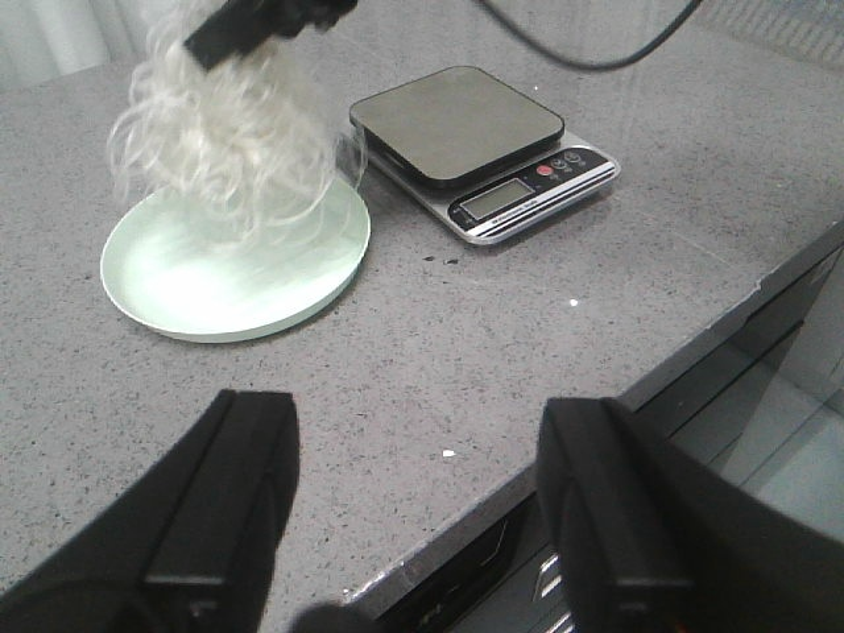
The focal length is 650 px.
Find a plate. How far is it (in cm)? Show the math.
Pixel: (198, 289)
Edges: (100, 272), (362, 256)
Size in pixels = √((362 - 100)² + (272 - 256)²) = 262 px
True size ≈ 17.2 cm
Distance = focal length × true size / size in pixels = 650 × 17.2 / 262 = 42.7 cm
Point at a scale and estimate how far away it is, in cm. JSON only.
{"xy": [488, 158], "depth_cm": 48.3}
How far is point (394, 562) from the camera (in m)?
0.308
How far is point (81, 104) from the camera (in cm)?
64.5
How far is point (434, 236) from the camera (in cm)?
47.5
